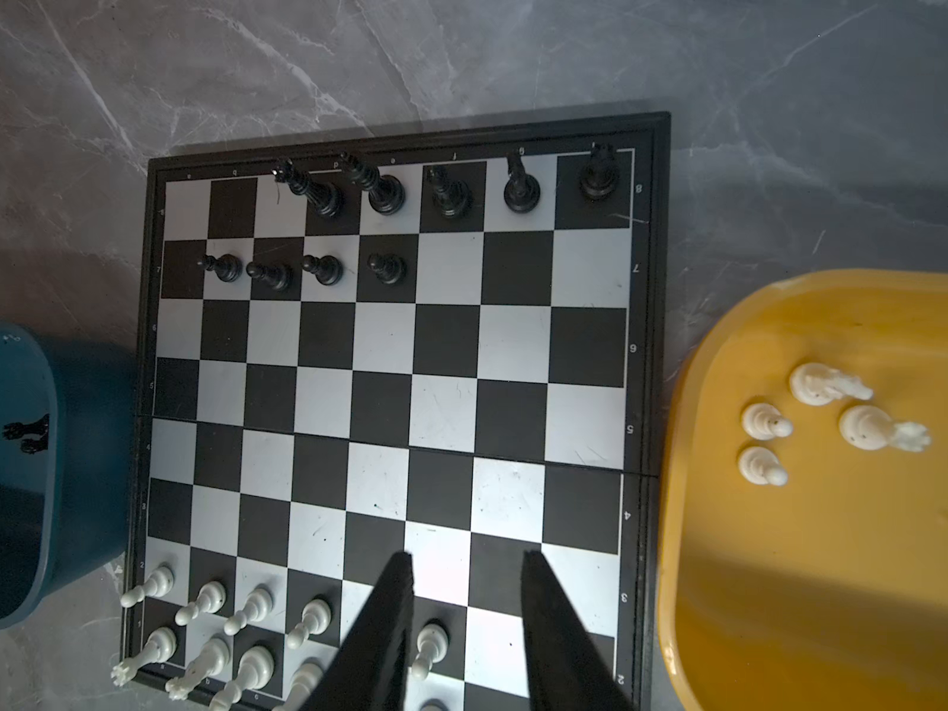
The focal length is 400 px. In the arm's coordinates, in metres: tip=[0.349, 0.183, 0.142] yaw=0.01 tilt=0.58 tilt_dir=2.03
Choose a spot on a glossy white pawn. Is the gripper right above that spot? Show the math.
Glossy white pawn: pixel (213, 593)
Going straight down, the gripper lands at: (521, 463)
Offset right in the image ~ -0.182 m
Offset up in the image ~ -0.079 m
Image right, in the arm's axes = (cos(yaw), sin(yaw)) = (cos(0.01), sin(0.01)) = (1.000, 0.010)
Image up, in the arm's axes = (-sin(yaw), cos(yaw)) = (-0.010, 1.000)
Move = offset right * image right + offset up * image up = -0.182 * (1.000, 0.010) + (-0.079) * (-0.010, 1.000) = (-0.181, -0.081) m
Goal = tip + move = (0.349, 0.183) + (-0.181, -0.081) = (0.168, 0.102) m
Distance to move = sqrt((-0.181)**2 + (-0.081)**2) = 0.198 m
Lined up (within 0.02 m)? 0.198 >= 0.02, so no
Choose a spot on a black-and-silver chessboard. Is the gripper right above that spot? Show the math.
Black-and-silver chessboard: pixel (434, 416)
Going straight down, the gripper lands at: (521, 463)
Offset right in the image ~ -0.046 m
Offset up in the image ~ 0.021 m
Image right, in the arm's axes = (cos(yaw), sin(yaw)) = (cos(0.01), sin(0.01)) = (1.000, 0.010)
Image up, in the arm's axes = (-sin(yaw), cos(yaw)) = (-0.010, 1.000)
Move = offset right * image right + offset up * image up = -0.046 * (1.000, 0.010) + 0.021 * (-0.010, 1.000) = (-0.046, 0.021) m
Goal = tip + move = (0.349, 0.183) + (-0.046, 0.021) = (0.303, 0.204) m
Distance to move = sqrt((-0.046)**2 + 0.021**2) = 0.051 m
Lined up (within 0.02 m)? 0.051 >= 0.02, so no
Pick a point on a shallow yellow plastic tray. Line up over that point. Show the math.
Shallow yellow plastic tray: pixel (856, 588)
Going straight down, the gripper lands at: (521, 463)
Offset right in the image ~ 0.146 m
Offset up in the image ~ -0.047 m
Image right, in the arm's axes = (cos(yaw), sin(yaw)) = (cos(0.01), sin(0.01)) = (1.000, 0.010)
Image up, in the arm's axes = (-sin(yaw), cos(yaw)) = (-0.010, 1.000)
Move = offset right * image right + offset up * image up = 0.146 * (1.000, 0.010) + (-0.047) * (-0.010, 1.000) = (0.146, -0.046) m
Goal = tip + move = (0.349, 0.183) + (0.146, -0.046) = (0.495, 0.137) m
Distance to move = sqrt(0.146**2 + (-0.046)**2) = 0.153 m
Lined up already (within 0.02 m)? 0.153 >= 0.02, so no
